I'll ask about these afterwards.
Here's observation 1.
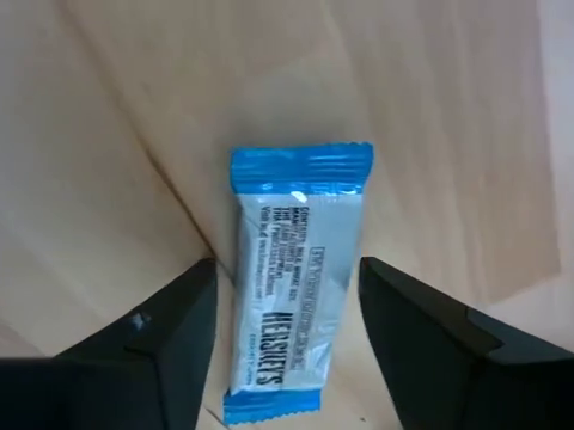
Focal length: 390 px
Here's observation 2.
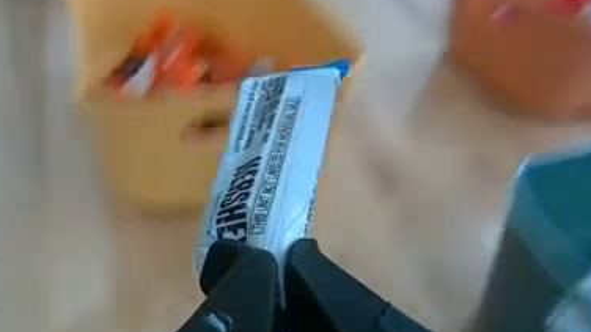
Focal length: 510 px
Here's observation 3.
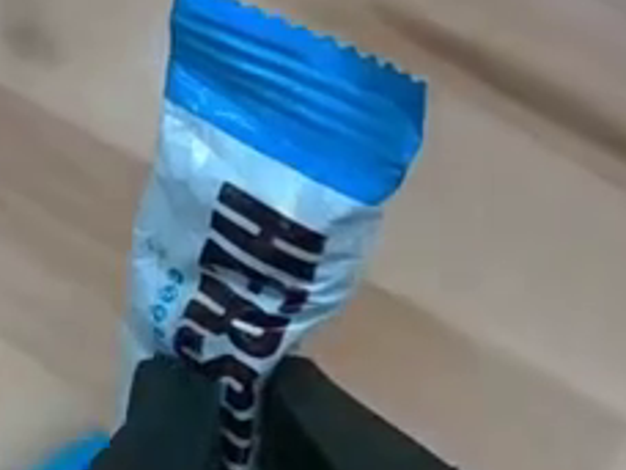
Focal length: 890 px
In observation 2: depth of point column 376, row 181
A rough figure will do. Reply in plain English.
The camera is 30 centimetres from point column 376, row 181.
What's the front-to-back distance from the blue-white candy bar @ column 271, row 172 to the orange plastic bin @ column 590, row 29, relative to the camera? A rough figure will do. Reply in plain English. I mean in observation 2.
Just about 20 centimetres.
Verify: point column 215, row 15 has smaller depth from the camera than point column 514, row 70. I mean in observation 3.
Yes
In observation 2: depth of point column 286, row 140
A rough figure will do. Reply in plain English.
Looks like 12 centimetres.
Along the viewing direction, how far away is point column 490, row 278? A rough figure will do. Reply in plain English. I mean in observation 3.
That's 15 centimetres.
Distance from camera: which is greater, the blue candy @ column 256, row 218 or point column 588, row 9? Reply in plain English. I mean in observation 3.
Point column 588, row 9, by depth.
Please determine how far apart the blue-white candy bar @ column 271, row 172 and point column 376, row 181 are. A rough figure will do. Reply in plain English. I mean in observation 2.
It comes to 20 centimetres.
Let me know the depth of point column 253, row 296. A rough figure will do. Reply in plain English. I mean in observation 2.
Around 8 centimetres.
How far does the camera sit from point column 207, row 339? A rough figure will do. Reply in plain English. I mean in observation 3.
Somewhere near 10 centimetres.
